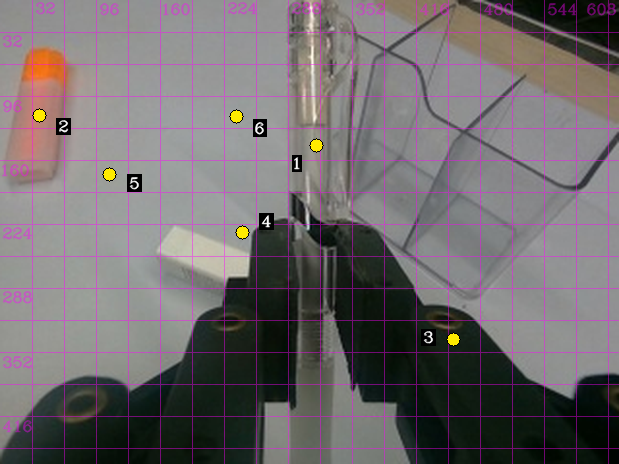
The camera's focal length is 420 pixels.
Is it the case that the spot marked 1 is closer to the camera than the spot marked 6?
yes
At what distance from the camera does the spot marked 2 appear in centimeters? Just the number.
24.9
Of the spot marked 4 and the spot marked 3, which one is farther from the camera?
spot marked 4
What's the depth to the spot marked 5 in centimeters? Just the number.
24.4
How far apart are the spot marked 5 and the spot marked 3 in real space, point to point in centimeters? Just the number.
23.3
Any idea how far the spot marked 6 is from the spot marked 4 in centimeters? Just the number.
9.5
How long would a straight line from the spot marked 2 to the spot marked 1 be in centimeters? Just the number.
24.1
